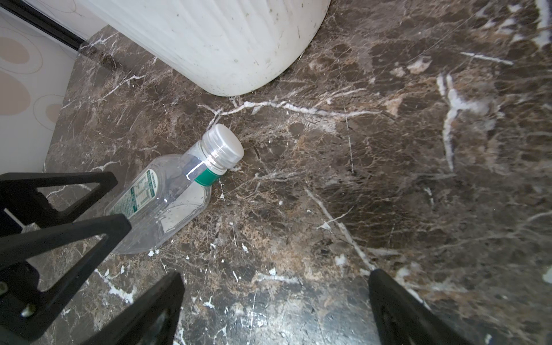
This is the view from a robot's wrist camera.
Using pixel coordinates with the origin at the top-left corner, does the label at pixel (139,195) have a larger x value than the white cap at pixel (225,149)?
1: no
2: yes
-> 1: no
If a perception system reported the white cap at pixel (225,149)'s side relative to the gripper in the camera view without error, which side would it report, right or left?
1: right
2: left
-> 2: left
